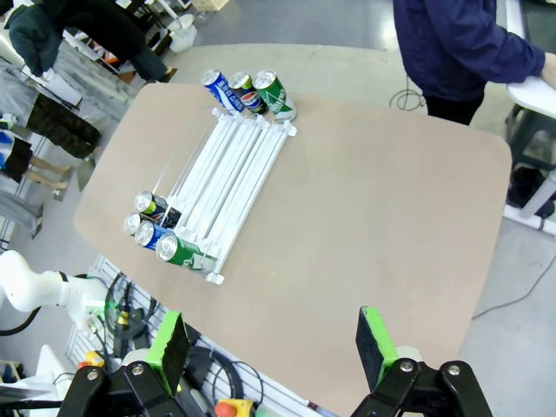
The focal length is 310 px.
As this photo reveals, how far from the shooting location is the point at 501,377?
100.2 cm

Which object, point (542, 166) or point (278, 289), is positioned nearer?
point (278, 289)

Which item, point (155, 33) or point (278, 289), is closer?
point (278, 289)

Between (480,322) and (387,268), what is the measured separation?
38.91 inches

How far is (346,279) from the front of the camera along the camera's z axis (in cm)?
54.9

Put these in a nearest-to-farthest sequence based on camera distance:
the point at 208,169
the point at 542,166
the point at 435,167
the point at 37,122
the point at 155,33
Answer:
the point at 435,167, the point at 208,169, the point at 542,166, the point at 37,122, the point at 155,33

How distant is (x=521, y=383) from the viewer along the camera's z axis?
947 mm

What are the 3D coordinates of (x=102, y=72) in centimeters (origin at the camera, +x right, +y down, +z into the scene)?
(-131.9, -108.3, 192.9)

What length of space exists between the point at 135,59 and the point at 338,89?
5.425 feet

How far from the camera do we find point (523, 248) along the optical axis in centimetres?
114.1

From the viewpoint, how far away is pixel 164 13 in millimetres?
2923

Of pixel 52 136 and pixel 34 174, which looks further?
pixel 34 174

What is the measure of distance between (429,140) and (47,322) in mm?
3184

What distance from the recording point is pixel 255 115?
749 mm

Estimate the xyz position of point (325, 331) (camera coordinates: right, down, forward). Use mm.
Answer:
(83, 202, 532)

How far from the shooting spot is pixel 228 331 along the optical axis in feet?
1.985

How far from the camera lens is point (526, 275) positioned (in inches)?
43.21

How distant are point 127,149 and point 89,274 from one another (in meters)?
0.509

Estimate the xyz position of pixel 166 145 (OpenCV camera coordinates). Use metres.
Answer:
(-0.326, -0.209, 0.863)

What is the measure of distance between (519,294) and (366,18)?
200.9 centimetres

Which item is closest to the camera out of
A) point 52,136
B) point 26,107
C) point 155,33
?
point 26,107

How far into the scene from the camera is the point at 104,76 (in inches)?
77.08

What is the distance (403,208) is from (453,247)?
0.116 m
